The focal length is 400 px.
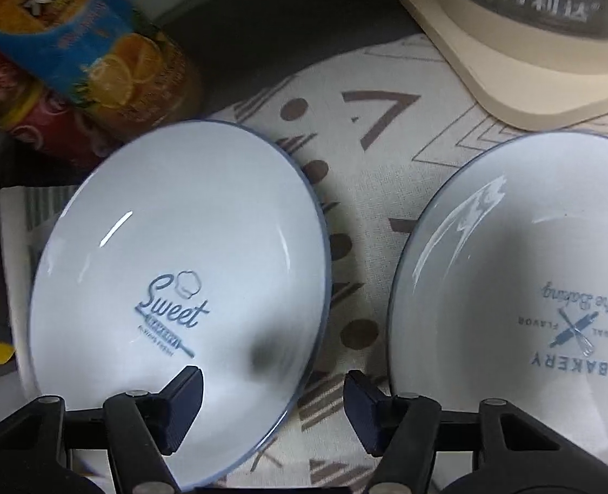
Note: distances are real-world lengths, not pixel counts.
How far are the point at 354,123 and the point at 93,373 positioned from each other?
0.709ft

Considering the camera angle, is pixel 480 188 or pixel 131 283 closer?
pixel 480 188

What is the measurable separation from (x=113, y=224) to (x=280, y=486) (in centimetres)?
18.5

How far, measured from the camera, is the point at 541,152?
15.4 centimetres

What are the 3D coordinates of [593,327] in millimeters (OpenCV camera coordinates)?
(132, 32, 145)

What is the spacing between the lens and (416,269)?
0.513 feet

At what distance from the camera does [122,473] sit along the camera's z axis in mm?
55

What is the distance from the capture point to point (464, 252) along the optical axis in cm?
16.2

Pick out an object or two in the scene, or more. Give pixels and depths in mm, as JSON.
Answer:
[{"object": "orange drink bottle", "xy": [88, 42], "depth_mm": 181}, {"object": "patterned cloth", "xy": [364, 151], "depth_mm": 211}]

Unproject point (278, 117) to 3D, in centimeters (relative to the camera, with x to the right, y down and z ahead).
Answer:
(-1.5, -8.0, 23.9)

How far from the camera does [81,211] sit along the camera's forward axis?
23.2 cm

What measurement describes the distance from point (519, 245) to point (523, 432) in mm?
112

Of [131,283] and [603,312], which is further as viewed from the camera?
[131,283]

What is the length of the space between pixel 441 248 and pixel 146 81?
0.197 meters

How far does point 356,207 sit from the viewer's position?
203 mm

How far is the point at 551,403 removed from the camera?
142 mm

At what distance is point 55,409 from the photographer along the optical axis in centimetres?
7.4

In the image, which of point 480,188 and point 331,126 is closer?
point 480,188
